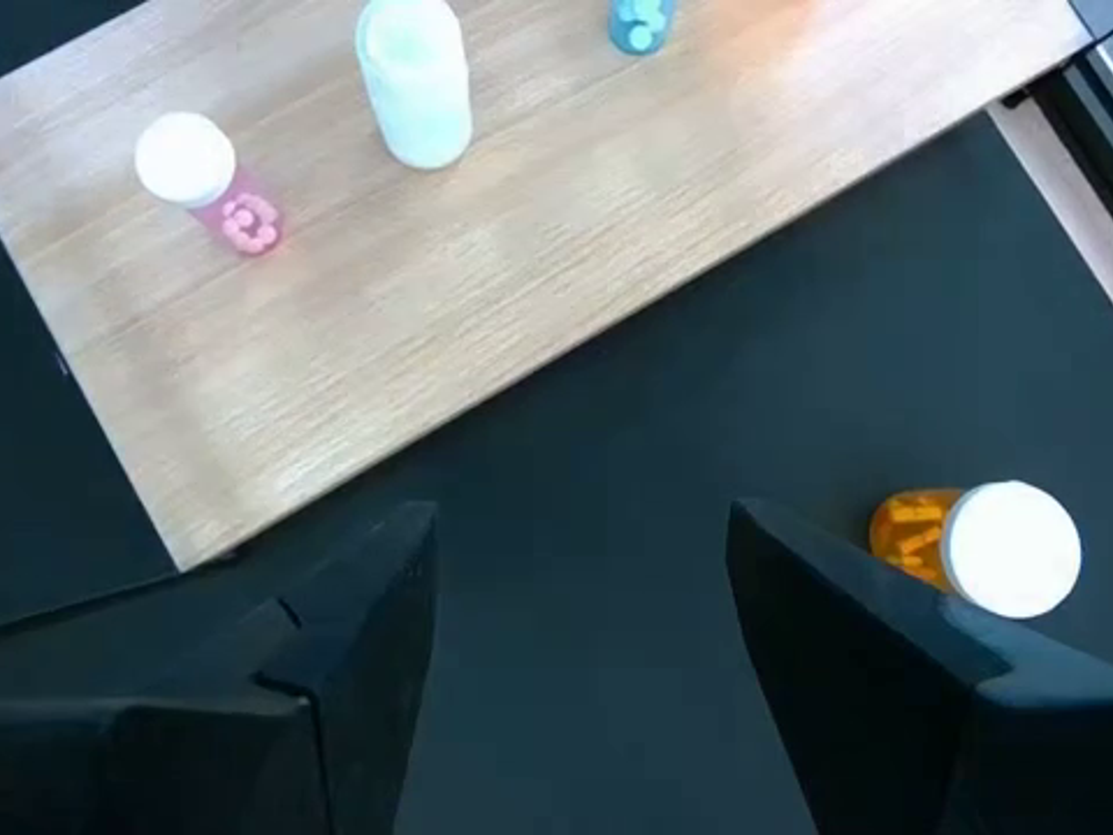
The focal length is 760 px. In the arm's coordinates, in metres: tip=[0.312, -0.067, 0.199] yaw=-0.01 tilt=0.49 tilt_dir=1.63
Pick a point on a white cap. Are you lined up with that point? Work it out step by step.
White cap: at (986, 546)
Spot straight below the gripper: (570, 527)
Error right in the image ≈ 0.138 m
Error up in the image ≈ -0.006 m
Image right, in the arm's axes = (cos(yaw), sin(yaw)) = (cos(-0.01), sin(-0.01)) = (1.000, -0.010)
Image up, in the arm's axes = (-sin(yaw), cos(yaw)) = (0.010, 1.000)
Move = error right × image right + error up × image up = 0.138 × (1.000, -0.010) + (-0.006) × (0.010, 1.000) = (0.138, -0.007) m
New position = tip + move = (0.312, -0.067) + (0.138, -0.007) = (0.450, -0.074) m
Distance to move = √(0.138² + (-0.007)²) = 0.138 m
Lined up (within 0.02 m)? 0.138 ≥ 0.02, so no
